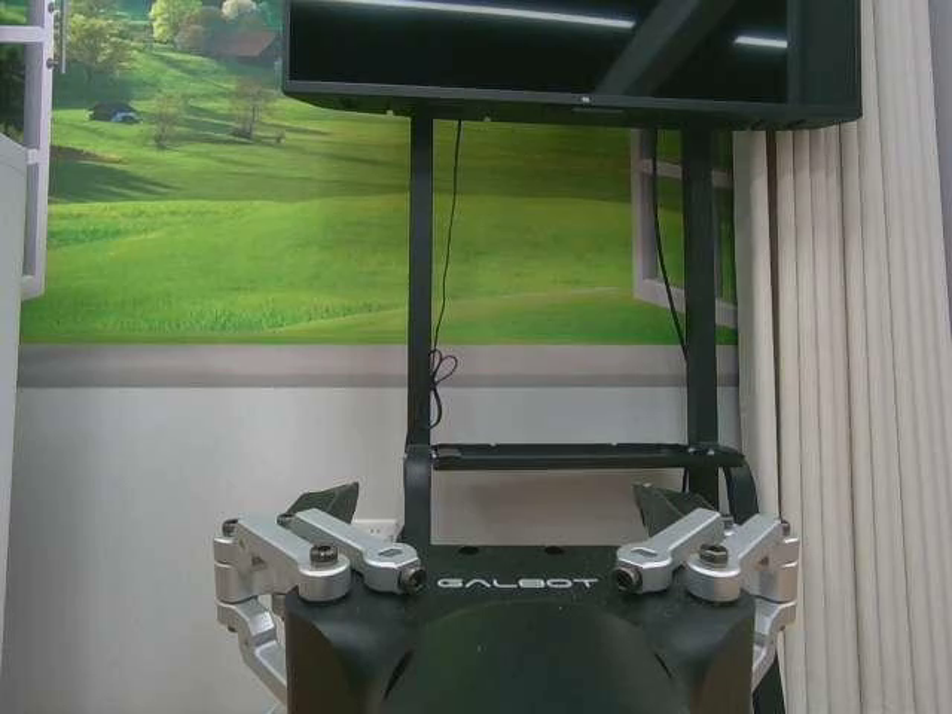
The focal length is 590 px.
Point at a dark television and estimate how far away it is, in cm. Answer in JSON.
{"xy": [635, 63], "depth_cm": 94.4}
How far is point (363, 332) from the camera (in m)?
1.14
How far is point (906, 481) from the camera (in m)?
1.03
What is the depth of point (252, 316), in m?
1.14
